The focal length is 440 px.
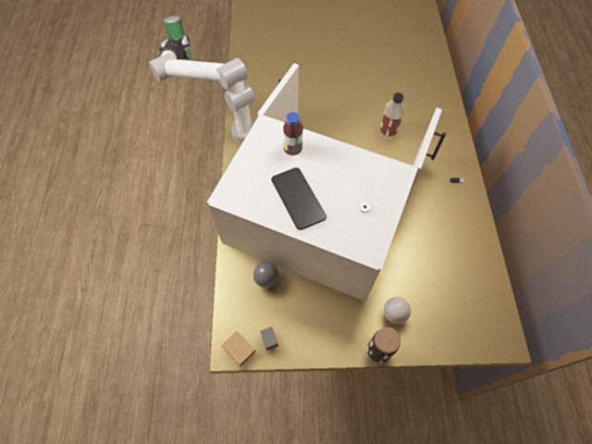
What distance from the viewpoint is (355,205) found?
3.347ft

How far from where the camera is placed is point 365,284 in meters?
1.043

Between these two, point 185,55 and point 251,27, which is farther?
point 251,27

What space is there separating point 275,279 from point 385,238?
304mm

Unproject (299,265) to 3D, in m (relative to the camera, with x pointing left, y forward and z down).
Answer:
(-0.008, 1.116, 0.111)

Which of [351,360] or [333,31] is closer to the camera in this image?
[351,360]

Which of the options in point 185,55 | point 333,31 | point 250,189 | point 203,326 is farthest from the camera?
point 203,326

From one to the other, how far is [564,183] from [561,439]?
114.1 cm

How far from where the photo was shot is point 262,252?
3.738 feet

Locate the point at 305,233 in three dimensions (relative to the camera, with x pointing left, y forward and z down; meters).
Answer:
(-0.022, 0.986, 0.026)

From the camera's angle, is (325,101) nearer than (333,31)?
Yes

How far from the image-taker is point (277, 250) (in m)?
1.087

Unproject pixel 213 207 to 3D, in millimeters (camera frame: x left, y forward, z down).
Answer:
(192, 1025, -33)

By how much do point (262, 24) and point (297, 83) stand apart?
48.7 centimetres

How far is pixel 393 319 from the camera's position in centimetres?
107.0

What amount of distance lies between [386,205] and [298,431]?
41.06 inches

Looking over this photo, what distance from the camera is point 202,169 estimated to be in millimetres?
2180

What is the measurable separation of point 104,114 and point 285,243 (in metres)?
1.751

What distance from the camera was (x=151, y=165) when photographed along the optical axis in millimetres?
2191

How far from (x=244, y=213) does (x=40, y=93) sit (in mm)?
2004

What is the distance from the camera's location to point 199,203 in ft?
6.856

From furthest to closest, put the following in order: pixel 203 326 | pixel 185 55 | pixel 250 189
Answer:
pixel 203 326, pixel 185 55, pixel 250 189

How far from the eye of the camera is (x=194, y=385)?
171.4cm
